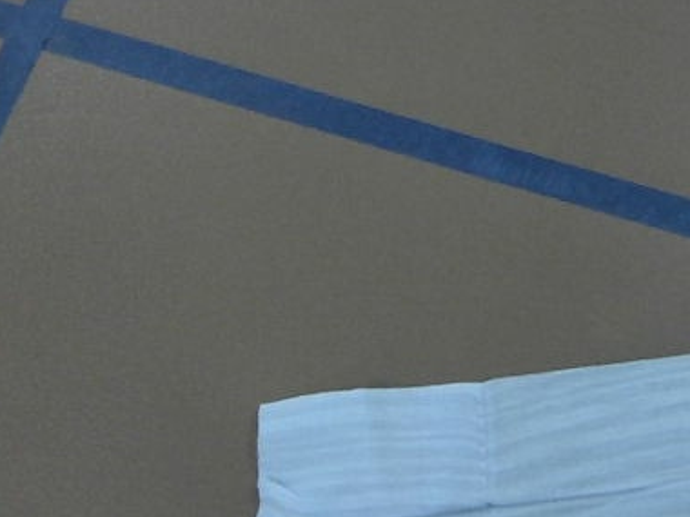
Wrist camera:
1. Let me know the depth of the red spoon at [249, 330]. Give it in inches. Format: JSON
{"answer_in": null}
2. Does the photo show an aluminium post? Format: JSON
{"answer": false}
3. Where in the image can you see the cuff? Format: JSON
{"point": [394, 501]}
